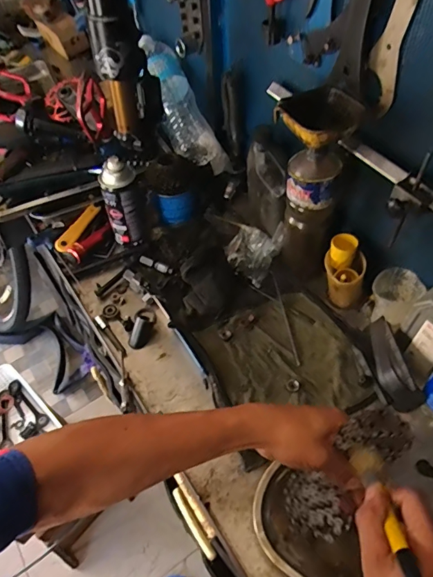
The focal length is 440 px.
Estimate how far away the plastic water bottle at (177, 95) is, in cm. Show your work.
Edges: (147, 34), (214, 170)
Actual size ≈ 31.8 cm
Size in the image = √((214 − 147)² + (170 − 34)²) = 152 px
Distance = focal length × actual size ÷ size in the image = 440 × 31.8 ÷ 152 = 92.1 cm
